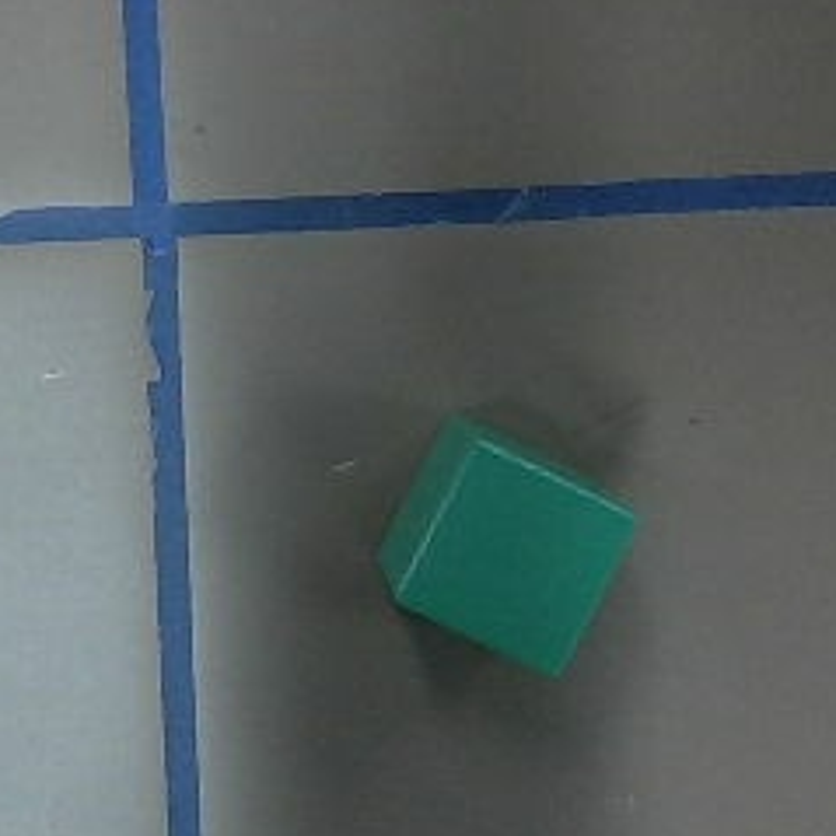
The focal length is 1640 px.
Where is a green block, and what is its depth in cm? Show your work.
Position in the image: (508, 547)
Edges: (462, 632), (548, 460)
Apparent size = sqrt((548 - 462)**2 + (632 - 460)**2) = 192 px
Physical size ~ 5.4 cm
Depth = focal length * physical size / apparent size = 1640 * 5.4 / 192 = 46.1 cm
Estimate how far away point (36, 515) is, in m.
0.491
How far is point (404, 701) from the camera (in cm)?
50.1
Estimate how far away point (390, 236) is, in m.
0.476
